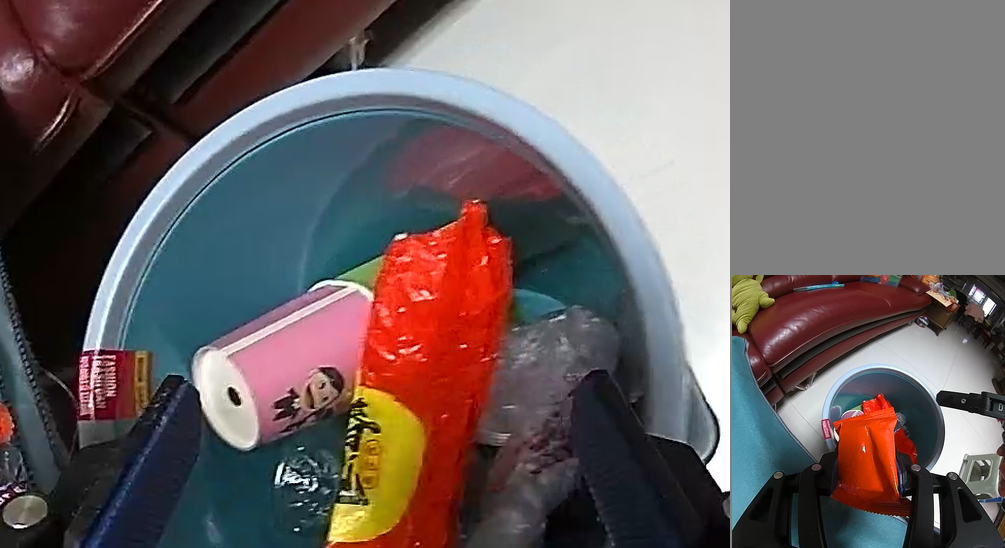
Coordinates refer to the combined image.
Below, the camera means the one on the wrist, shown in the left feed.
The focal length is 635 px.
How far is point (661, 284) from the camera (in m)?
0.167
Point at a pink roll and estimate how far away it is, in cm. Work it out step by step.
Location: (285, 372)
Edge pixels: (266, 315), (320, 413)
Apparent size = √((320 - 266)² + (413 - 315)²) = 112 px
True size ≈ 5.3 cm
Depth = focal length · true size / apparent size = 635 · 5.3 / 112 = 30.0 cm
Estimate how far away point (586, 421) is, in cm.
10.4
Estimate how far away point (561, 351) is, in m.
0.274
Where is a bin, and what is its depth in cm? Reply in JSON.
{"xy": [151, 219], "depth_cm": 25.5}
